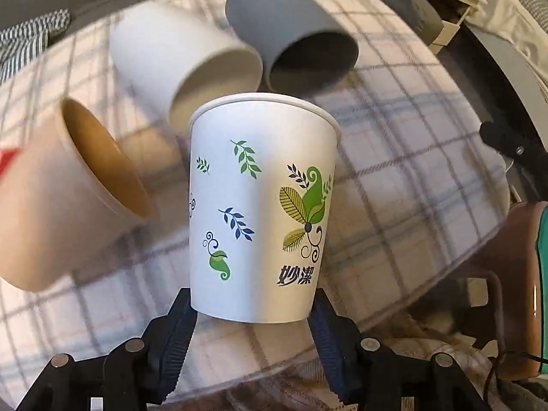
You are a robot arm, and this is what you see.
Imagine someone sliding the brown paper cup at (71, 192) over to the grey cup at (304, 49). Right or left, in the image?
Right.
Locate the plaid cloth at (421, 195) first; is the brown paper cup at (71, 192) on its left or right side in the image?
Left.
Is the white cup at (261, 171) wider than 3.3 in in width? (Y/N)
N.
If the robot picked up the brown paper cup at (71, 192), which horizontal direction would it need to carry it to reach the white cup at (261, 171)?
Right.
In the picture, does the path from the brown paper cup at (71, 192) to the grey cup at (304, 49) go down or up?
Up.
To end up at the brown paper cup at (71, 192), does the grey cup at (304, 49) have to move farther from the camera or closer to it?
Closer.
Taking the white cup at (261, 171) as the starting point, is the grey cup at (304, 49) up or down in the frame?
Up.
